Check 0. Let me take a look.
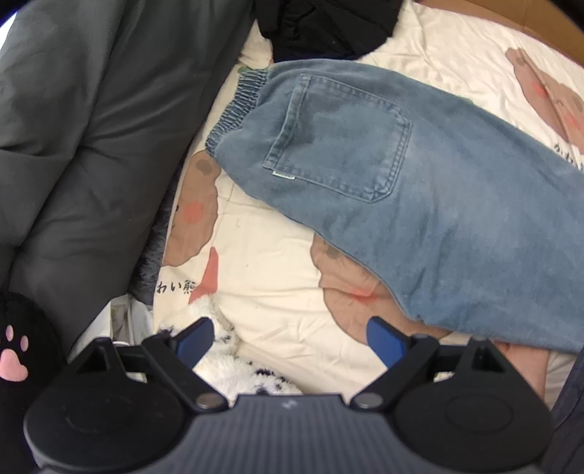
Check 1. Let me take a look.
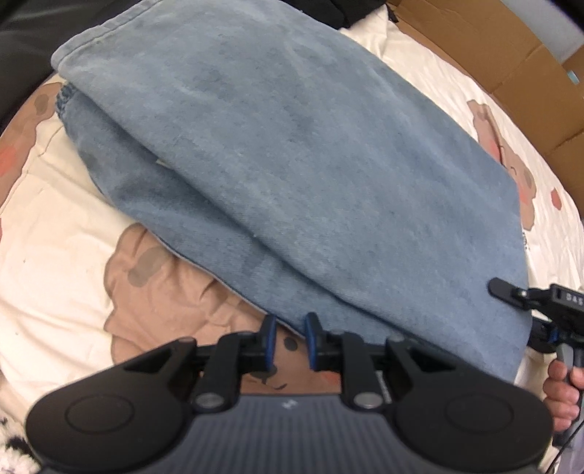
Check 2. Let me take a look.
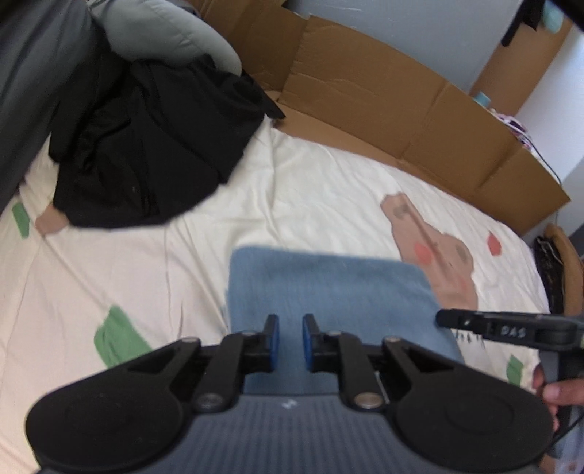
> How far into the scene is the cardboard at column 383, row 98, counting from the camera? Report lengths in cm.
Approx. 46.5 cm.
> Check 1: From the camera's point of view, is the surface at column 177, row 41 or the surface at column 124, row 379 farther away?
The surface at column 177, row 41.
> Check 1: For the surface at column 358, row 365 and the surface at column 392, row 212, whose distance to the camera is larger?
The surface at column 392, row 212.
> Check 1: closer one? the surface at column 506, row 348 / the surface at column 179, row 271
The surface at column 179, row 271.
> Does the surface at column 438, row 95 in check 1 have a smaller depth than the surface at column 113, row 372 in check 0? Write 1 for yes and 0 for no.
0
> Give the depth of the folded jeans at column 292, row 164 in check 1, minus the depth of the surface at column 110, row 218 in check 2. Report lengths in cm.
-3.7 cm.
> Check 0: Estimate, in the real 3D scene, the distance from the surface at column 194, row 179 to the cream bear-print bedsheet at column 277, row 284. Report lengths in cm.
Approx. 23.9 cm.
